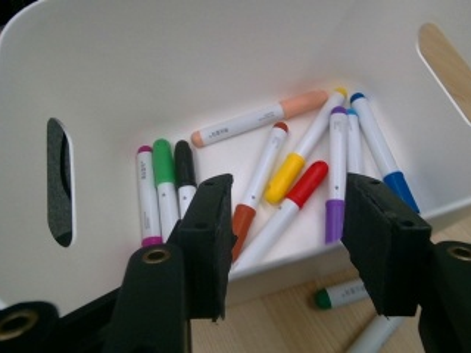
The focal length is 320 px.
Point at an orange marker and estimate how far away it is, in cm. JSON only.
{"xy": [290, 106], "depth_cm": 29.9}
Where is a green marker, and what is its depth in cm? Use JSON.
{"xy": [164, 158], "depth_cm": 27.5}
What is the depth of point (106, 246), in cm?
21.2
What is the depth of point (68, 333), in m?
0.060
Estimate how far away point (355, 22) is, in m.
0.253
